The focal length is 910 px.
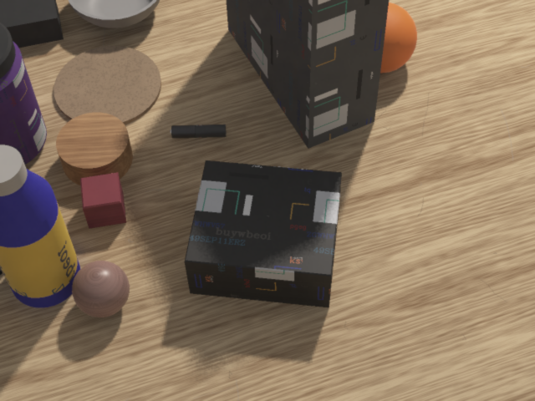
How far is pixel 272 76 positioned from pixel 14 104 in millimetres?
206

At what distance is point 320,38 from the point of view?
63.5 cm

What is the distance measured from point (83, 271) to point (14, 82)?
0.150m

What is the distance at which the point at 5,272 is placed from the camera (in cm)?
62.3

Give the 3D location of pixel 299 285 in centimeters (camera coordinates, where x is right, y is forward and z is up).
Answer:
(2.2, 62.7, -5.8)

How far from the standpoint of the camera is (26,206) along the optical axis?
1.871 feet

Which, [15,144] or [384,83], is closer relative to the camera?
[15,144]

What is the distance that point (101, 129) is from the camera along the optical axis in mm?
715

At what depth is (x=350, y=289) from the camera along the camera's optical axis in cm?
65.7

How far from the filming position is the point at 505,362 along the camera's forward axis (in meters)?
0.622

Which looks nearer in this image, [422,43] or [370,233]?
[370,233]

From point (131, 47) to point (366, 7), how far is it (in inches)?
9.96

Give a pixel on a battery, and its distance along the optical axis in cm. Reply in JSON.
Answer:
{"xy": [198, 131], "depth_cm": 73.2}

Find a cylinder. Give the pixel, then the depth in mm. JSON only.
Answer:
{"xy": [94, 146], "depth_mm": 705}

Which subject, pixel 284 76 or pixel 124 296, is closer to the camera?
pixel 124 296

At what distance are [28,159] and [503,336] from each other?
38.5 cm

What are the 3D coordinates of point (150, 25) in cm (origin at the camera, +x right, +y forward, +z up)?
(-10.5, 81.6, 15.7)

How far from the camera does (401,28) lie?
2.421ft

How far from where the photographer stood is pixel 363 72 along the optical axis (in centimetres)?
68.8
